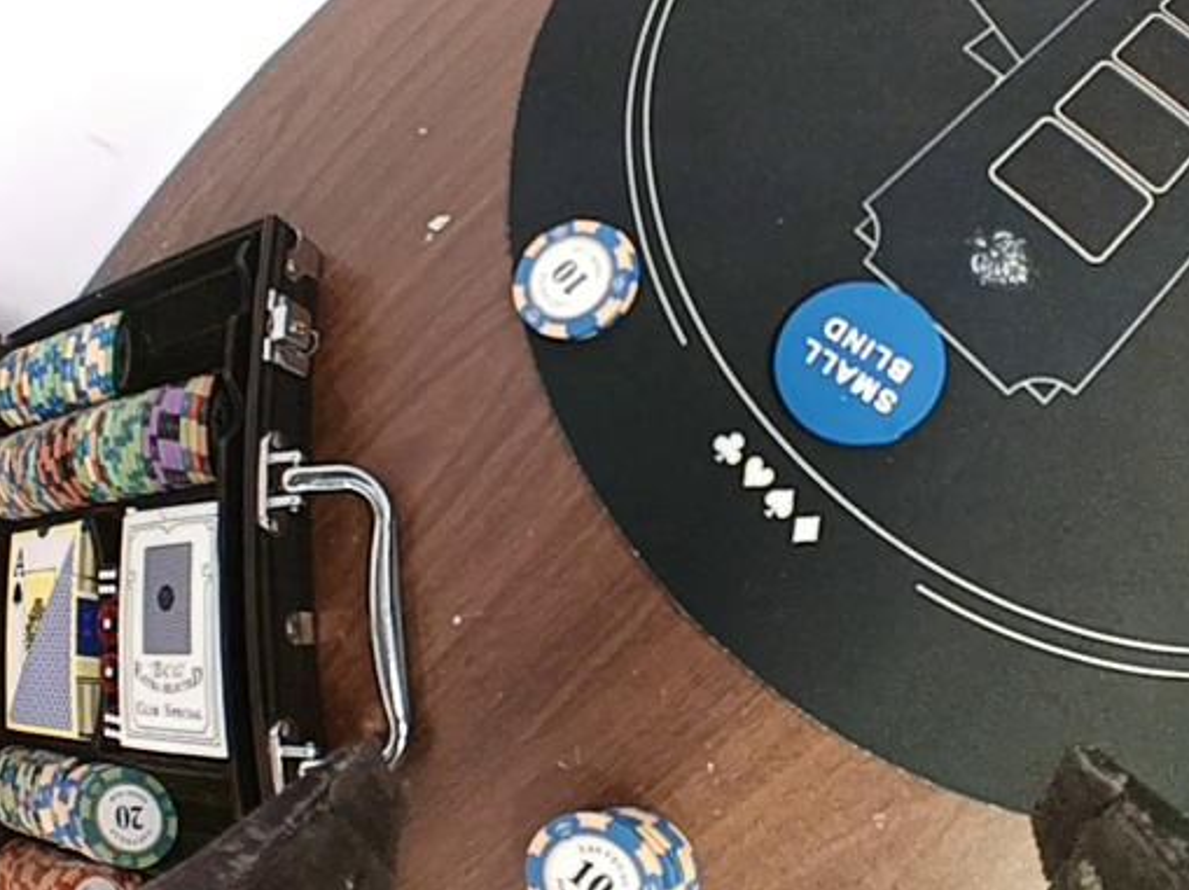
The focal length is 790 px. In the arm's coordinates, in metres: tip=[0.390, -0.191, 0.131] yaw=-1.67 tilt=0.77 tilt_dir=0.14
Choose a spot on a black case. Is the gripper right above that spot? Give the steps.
Black case: at (234, 323)
Where the gripper would land: (813, 720)
Gap right in the picture ≈ -0.189 m
Gap up in the picture ≈ 0.118 m
Picture right, in the arm's axes = (cos(yaw), sin(yaw)) = (cos(-1.67), sin(-1.67)) = (-0.099, -0.995)
Picture up, in the arm's axes = (-sin(yaw), cos(yaw)) = (0.995, -0.099)
Move = gap right × picture right + gap up × picture up = -0.189 × (-0.099, -0.995) + 0.118 × (0.995, -0.099) = (0.136, 0.176) m
Goal = tip + move = (0.390, -0.191) + (0.136, 0.176) = (0.526, -0.015) m
Distance to move = √(0.136² + 0.176²) = 0.222 m
Lined up (within 0.02 m)? 0.222 ≥ 0.02, so no
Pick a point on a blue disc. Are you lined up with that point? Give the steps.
Blue disc: at (863, 360)
Where the gripper would land: (813, 720)
Gap right in the picture ≈ 0.017 m
Gap up in the picture ≈ 0.099 m
Picture right, in the arm's axes = (cos(yaw), sin(yaw)) = (cos(-1.67), sin(-1.67)) = (-0.099, -0.995)
Picture up, in the arm's axes = (-sin(yaw), cos(yaw)) = (0.995, -0.099)
Move = gap right × picture right + gap up × picture up = 0.017 × (-0.099, -0.995) + 0.099 × (0.995, -0.099) = (0.097, -0.027) m
Goal = tip + move = (0.390, -0.191) + (0.097, -0.027) = (0.487, -0.218) m
Distance to move = √(0.097² + (-0.027)²) = 0.101 m
Lined up (within 0.02 m)? 0.101 ≥ 0.02, so no
